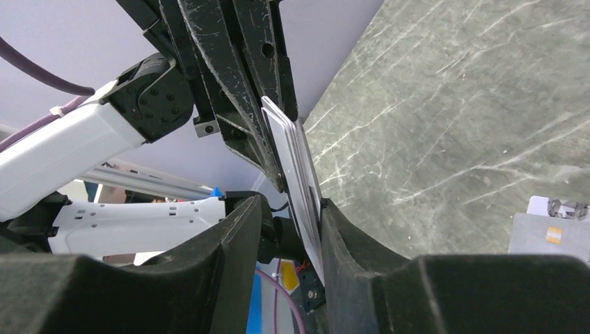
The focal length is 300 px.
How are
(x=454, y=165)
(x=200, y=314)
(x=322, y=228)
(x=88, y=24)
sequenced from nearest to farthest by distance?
1. (x=200, y=314)
2. (x=322, y=228)
3. (x=454, y=165)
4. (x=88, y=24)

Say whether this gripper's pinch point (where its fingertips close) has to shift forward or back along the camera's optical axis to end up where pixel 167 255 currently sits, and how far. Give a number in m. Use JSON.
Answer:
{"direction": "back", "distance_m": 0.069}

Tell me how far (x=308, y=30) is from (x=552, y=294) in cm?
56.9

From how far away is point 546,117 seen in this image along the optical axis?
24.0 cm

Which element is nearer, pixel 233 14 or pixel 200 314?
pixel 200 314

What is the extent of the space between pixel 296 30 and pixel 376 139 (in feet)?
0.859

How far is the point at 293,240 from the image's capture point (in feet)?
1.457

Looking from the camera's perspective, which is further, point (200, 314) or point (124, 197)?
point (124, 197)

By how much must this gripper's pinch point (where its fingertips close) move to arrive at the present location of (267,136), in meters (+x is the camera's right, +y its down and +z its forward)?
(-0.012, -0.034, 0.012)

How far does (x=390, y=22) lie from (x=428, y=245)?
13.40 inches

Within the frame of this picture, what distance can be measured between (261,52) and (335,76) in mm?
425

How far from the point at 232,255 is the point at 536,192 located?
248 millimetres

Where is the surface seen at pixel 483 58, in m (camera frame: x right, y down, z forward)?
(0.186, -0.108, 0.304)

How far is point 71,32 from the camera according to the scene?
19.01 inches

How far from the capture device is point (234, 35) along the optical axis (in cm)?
17.2

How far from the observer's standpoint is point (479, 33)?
31.7 cm

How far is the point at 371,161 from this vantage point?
41.5cm

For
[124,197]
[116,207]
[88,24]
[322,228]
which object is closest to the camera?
[322,228]

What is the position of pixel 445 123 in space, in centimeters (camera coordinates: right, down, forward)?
(15.6, -4.5, 32.4)

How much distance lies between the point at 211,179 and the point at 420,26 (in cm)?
58.3

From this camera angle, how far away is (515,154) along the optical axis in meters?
0.253

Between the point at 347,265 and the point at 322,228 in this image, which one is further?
the point at 322,228

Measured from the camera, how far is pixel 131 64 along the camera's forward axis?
0.528m

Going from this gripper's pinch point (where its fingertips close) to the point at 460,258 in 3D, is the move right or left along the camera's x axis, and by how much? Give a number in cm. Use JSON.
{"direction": "right", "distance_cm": 2.3}

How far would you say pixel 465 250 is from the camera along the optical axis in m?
0.269

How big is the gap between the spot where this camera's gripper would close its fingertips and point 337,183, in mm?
328

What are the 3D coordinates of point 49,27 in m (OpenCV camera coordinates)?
(-0.398, -0.219, 0.475)
